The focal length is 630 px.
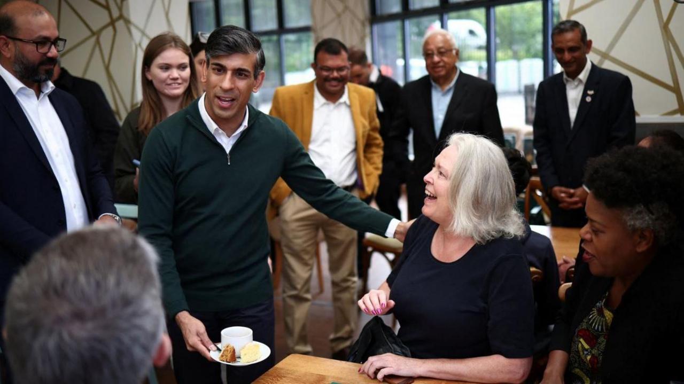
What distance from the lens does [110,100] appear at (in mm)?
5570

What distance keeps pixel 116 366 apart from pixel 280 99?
3.12m

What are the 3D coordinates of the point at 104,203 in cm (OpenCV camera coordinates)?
(-101, 5, 268)

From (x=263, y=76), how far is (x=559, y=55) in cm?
228

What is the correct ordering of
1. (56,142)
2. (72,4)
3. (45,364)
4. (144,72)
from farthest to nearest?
(72,4)
(144,72)
(56,142)
(45,364)

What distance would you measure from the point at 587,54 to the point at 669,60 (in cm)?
73

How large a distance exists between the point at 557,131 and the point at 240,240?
98.2 inches

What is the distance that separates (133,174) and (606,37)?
11.3ft

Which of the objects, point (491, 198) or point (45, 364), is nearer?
point (45, 364)

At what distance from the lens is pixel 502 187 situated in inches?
79.5

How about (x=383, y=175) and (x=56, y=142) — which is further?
(x=383, y=175)

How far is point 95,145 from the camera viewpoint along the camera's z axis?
442 centimetres

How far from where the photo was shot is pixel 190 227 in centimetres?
220

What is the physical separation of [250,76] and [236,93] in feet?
0.28

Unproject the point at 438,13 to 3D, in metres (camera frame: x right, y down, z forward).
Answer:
(1.44, -2.66, 9.33)

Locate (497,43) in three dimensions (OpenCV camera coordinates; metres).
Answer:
(2.22, -2.12, 8.98)

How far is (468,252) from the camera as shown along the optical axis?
198cm

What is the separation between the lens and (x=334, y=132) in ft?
13.0

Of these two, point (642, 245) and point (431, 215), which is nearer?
point (642, 245)

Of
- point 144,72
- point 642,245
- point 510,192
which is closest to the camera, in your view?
point 642,245

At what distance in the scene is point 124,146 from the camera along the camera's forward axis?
3039mm

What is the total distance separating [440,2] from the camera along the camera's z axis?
9.29 meters

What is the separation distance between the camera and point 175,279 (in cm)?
209
